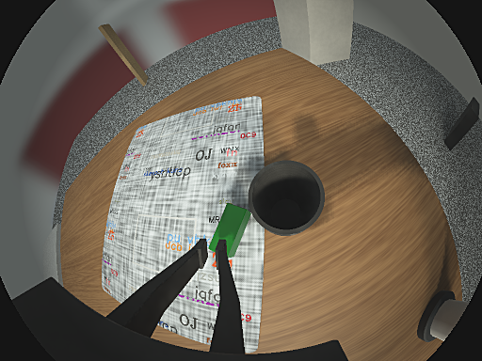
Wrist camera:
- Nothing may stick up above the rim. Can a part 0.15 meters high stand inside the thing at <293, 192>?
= No
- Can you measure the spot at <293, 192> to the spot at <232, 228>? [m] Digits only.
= 0.08
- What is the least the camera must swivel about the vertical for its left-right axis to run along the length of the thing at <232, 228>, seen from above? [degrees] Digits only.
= 68
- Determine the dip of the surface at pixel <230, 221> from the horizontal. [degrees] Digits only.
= 0
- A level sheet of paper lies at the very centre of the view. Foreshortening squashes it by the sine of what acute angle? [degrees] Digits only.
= 62
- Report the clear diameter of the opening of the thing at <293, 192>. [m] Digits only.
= 0.06
